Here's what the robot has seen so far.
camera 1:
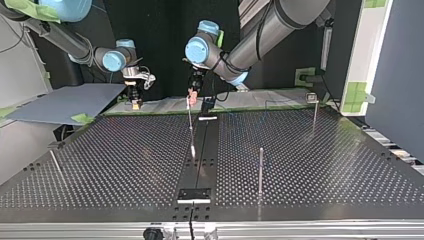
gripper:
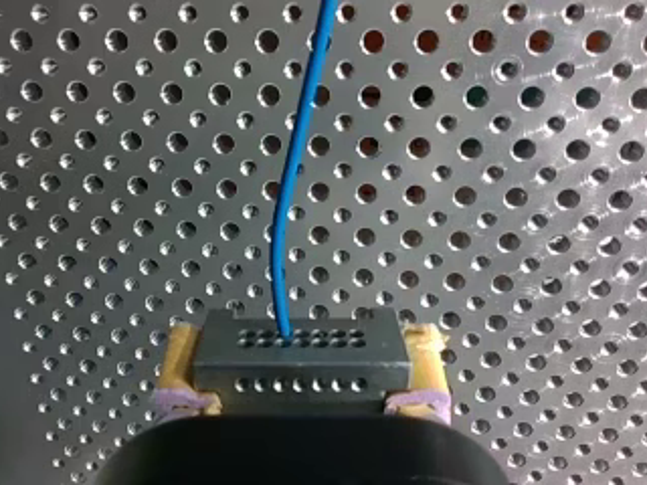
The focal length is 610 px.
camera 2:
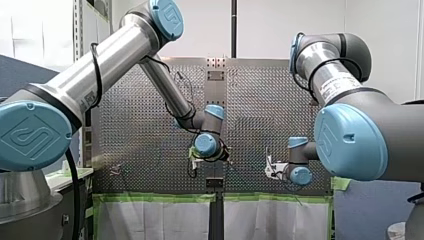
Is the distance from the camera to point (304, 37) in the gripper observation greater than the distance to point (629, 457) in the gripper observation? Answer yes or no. no
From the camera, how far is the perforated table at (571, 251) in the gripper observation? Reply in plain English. Close to 10.7 inches.
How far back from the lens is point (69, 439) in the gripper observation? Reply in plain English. About 13.4 inches.
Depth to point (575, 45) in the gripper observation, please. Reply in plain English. The depth is 9.3 inches.
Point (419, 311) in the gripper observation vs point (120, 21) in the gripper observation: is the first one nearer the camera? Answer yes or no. no
